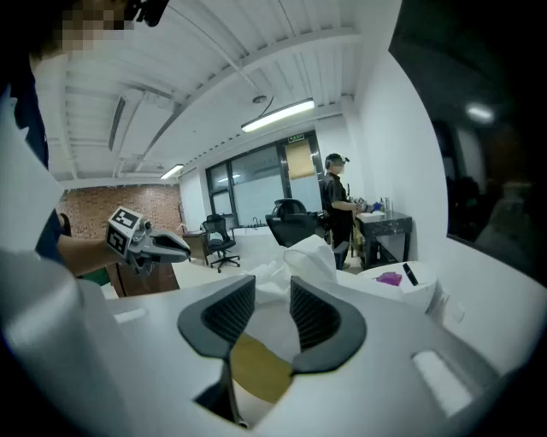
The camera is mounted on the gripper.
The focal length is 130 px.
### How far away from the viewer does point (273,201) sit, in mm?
Somewhere near 3228 millimetres.

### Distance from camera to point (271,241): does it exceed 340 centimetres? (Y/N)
N.

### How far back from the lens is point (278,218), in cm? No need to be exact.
Close to 94 centimetres.

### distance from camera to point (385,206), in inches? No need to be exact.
It's 54 inches away.

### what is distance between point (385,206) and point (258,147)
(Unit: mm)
I'd say 3002 millimetres.

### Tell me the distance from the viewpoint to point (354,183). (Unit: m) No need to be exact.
About 2.10 metres from the camera.

